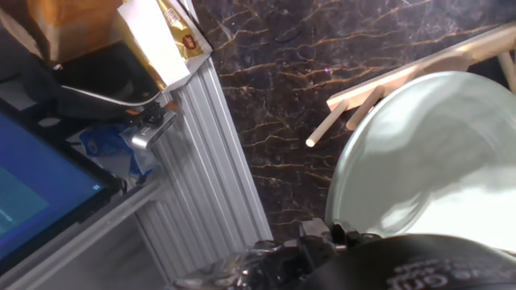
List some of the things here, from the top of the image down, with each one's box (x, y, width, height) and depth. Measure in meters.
1. gold snack package: [117, 0, 95, 92], 0.467 m
2. cardboard box: [0, 0, 123, 64], 0.455 m
3. wooden dish rack: [306, 22, 210, 125], 0.309 m
4. computer monitor: [0, 100, 119, 176], 0.445 m
5. blue plastic package: [80, 124, 79, 53], 0.694 m

